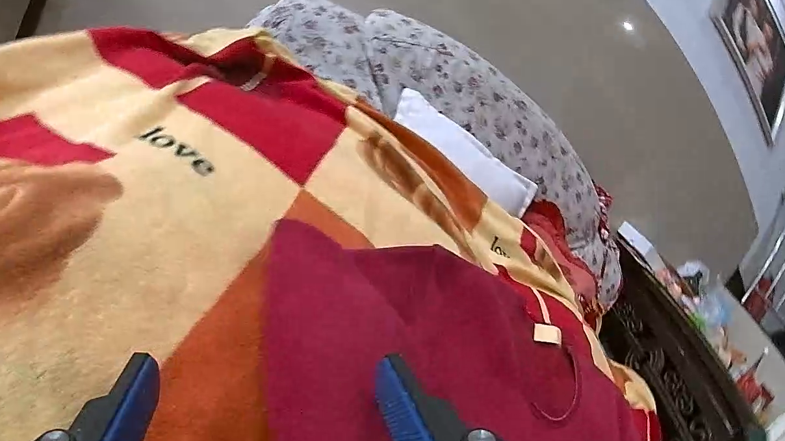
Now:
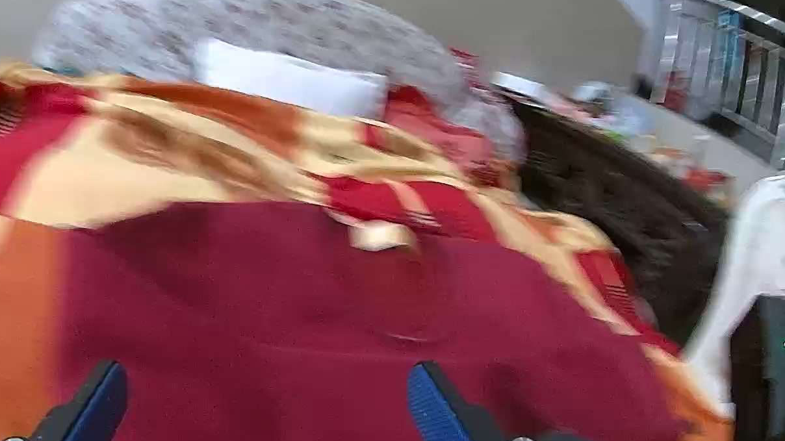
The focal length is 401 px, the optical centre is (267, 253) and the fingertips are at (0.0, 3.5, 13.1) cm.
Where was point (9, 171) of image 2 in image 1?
[297, 143]
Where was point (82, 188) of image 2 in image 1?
[364, 195]
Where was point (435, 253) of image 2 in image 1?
[576, 361]
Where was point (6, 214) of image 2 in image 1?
[302, 185]
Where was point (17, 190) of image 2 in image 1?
[309, 167]
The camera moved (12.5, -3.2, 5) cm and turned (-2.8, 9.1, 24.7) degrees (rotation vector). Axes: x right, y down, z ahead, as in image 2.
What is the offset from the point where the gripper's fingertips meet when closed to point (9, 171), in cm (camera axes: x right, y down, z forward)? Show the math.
Match in image 1: (297, 143)
Lens distortion: too large to triangulate
Depth ≈ 24.6 cm
Right of the camera ≈ -19.0 cm
Down from the camera ≈ -6.0 cm
From the fingertips = (right, down, depth) - fingertips = (-19.0, -6.0, 24.6) - (0.0, 3.5, 13.1) = (-19.0, -9.5, 11.5) cm
Is that point where the fingertips would close? no
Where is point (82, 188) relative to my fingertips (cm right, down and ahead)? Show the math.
Match in image 1: (364, 195)
Lens distortion: too large to triangulate
Depth ≈ 24.9 cm
Right of the camera ≈ -12.6 cm
Down from the camera ≈ -4.4 cm
From the fingertips = (right, down, depth) - fingertips = (-12.6, -4.4, 24.9) - (0.0, 3.5, 13.1) = (-12.6, -7.9, 11.8) cm
Is that point where the fingertips would close? no
